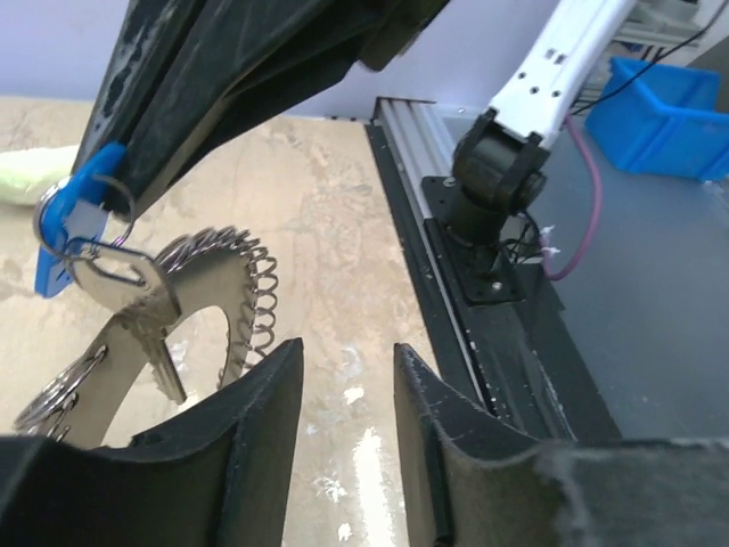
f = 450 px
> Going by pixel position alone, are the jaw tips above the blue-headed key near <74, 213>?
no
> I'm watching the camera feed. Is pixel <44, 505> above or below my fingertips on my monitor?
below
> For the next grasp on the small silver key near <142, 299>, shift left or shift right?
left
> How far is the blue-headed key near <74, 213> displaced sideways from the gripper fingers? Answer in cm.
left by 4.8 cm
